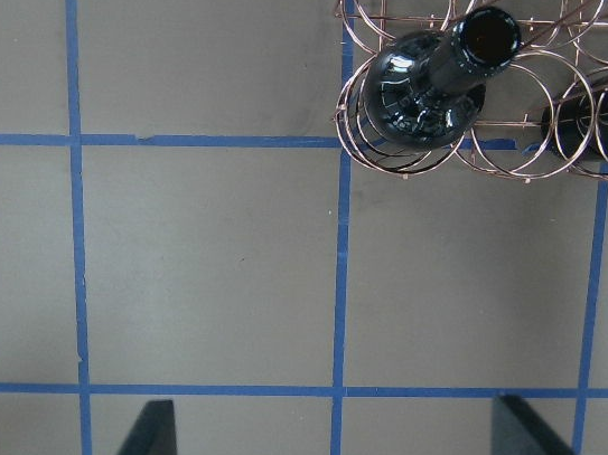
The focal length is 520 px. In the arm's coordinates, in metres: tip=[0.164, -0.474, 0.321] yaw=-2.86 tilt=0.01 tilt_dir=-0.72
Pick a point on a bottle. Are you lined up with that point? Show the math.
Bottle: pixel (424, 85)
Going straight down, the gripper lands at: (307, 250)
Gap right in the image ≈ 0.059 m
Gap up in the image ≈ 0.117 m
Image right, in the arm's axes = (cos(yaw), sin(yaw)) = (cos(-2.86), sin(-2.86)) = (-0.961, -0.278)
Image up, in the arm's axes = (-sin(yaw), cos(yaw)) = (0.278, -0.961)
Move = gap right * image right + gap up * image up = 0.059 * (-0.961, -0.278) + 0.117 * (0.278, -0.961) = (-0.024, -0.129) m
New position = tip + move = (0.164, -0.474) + (-0.024, -0.129) = (0.140, -0.603) m
Length of the move = sqrt((-0.024)^2 + (-0.129)^2) = 0.131 m
Lined up (within 0.02 m)? 0.131 >= 0.02, so no
